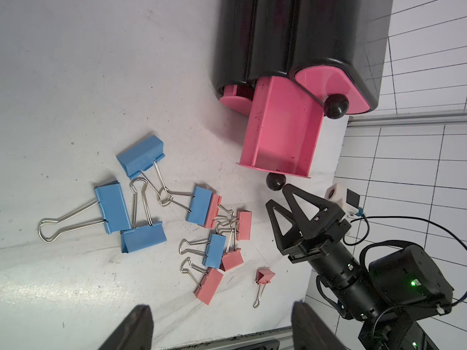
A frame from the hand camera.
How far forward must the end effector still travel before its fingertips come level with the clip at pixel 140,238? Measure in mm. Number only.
153
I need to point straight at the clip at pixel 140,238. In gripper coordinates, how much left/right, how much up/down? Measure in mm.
left by 88, down by 90
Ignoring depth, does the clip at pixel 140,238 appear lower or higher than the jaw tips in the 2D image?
higher
